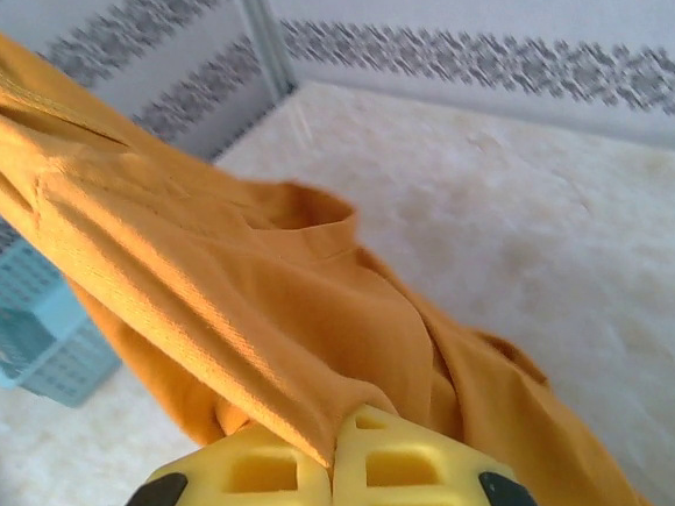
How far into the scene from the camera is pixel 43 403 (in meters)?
0.50

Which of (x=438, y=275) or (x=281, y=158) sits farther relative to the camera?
(x=281, y=158)

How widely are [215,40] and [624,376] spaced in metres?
0.71

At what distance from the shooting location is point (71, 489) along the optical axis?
423 mm

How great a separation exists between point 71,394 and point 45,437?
5.1 cm

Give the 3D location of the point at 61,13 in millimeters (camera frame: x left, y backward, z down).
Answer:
(345, -557, -299)

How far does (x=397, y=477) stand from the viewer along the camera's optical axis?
0.07 meters

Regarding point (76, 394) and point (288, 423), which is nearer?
point (288, 423)

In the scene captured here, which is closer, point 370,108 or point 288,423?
point 288,423

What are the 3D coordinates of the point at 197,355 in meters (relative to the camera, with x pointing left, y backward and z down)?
(0.024, -0.077, 0.017)

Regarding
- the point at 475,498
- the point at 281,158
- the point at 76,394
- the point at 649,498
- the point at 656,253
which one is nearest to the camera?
the point at 475,498

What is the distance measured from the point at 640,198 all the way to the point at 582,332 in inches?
7.00

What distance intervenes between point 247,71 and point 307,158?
25.4cm

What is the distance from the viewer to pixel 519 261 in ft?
1.52

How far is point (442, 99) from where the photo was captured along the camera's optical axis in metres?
0.67

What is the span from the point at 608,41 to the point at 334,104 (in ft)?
1.28

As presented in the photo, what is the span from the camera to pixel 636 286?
41.5cm

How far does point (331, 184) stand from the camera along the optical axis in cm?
61.5

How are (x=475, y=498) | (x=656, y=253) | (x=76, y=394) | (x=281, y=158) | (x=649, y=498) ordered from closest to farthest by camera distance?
1. (x=475, y=498)
2. (x=649, y=498)
3. (x=656, y=253)
4. (x=76, y=394)
5. (x=281, y=158)

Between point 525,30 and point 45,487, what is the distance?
0.70 meters

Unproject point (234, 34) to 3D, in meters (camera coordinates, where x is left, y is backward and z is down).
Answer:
(0.172, -0.754, -0.364)

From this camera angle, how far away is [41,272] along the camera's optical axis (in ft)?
1.93

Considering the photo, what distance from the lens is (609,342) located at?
0.39 meters
